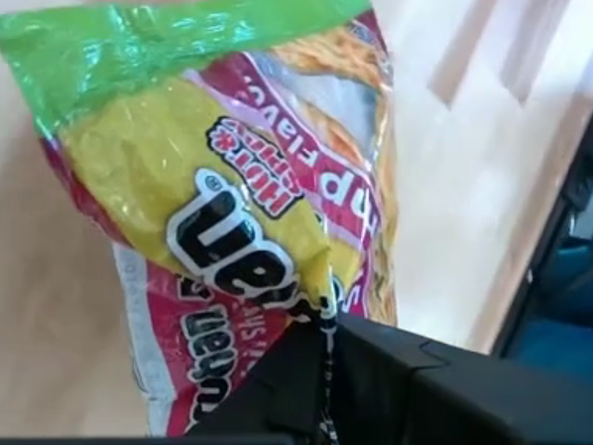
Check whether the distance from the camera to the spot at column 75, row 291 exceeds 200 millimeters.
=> no
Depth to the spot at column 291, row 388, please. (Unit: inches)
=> approx. 2.7 inches
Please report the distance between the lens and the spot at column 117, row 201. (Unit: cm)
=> approx. 8.9 centimeters
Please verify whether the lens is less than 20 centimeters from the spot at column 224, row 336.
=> yes
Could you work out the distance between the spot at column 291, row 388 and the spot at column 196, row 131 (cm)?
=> approx. 5.3 centimeters
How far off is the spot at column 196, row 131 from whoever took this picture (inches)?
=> approx. 3.8 inches
